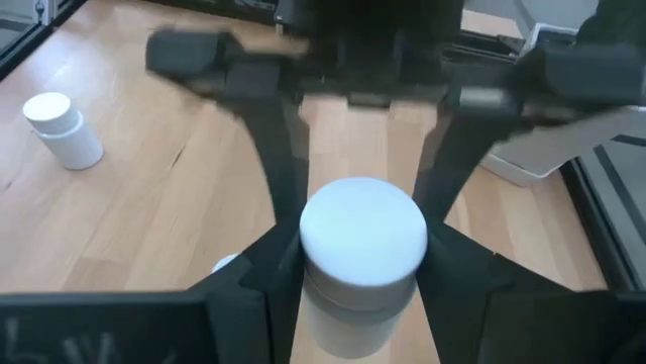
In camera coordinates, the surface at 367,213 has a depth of 10.1 cm.
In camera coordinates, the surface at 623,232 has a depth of 37.3 cm.
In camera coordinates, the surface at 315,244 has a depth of 9.4 cm.
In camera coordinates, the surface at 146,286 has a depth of 28.0 cm.
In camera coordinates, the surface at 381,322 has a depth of 10.2 cm.
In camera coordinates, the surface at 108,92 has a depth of 39.9 cm.
